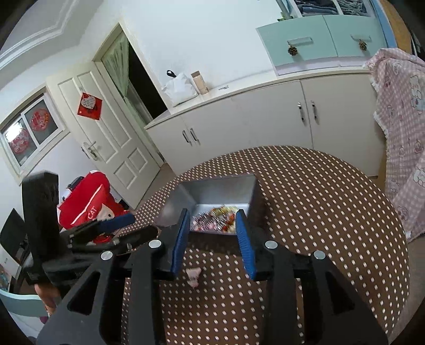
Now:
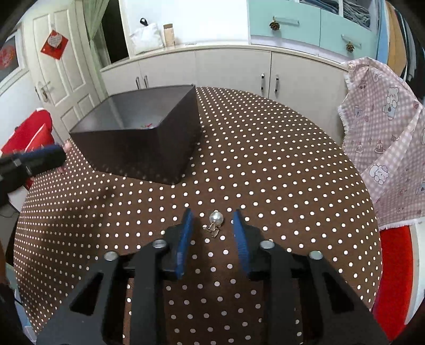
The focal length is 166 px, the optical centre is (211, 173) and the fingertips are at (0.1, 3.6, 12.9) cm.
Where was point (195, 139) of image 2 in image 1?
[264, 213]
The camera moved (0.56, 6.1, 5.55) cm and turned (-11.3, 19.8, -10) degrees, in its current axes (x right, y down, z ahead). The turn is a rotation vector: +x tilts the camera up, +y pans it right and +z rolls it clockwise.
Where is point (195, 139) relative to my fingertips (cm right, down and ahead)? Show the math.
Match in image 1: (264, 213)
Lens distortion: too large to triangulate
Estimated depth ≈ 19.4 cm
Right of the camera = (x − centre x) × depth ÷ focal length = (195 − 211) × 19.4 ÷ 166 = -1.9 cm
Down from the camera = (y − centre y) × depth ÷ focal length = (139 − 173) × 19.4 ÷ 166 = -4.0 cm
Offset = (right, down, depth) − fingertips = (-1.9, -4.0, 19.4) − (0.1, 3.6, 12.9) = (-2.0, -7.6, 6.5) cm
Would closing now pinch that exact spot? no
